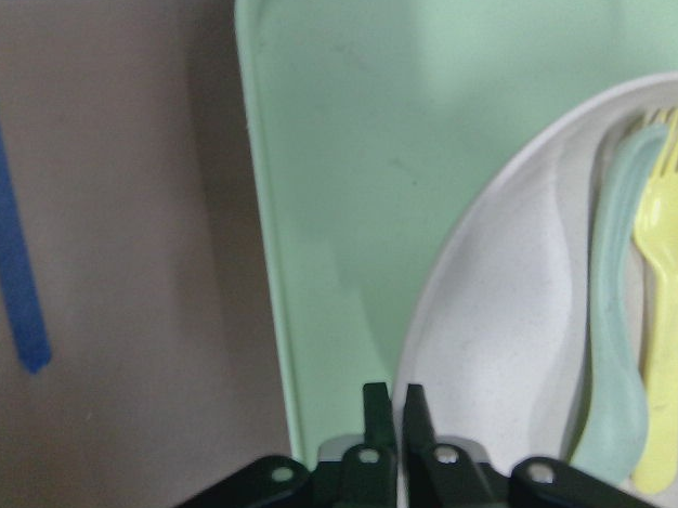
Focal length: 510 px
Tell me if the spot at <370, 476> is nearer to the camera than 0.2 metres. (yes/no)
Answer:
yes
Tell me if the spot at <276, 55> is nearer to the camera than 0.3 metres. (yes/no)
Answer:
yes
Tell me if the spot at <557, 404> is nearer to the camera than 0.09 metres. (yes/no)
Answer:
no
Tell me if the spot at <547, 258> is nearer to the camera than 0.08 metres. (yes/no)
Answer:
no
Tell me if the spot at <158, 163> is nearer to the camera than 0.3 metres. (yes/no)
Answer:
yes
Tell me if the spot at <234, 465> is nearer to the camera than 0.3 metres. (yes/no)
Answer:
yes
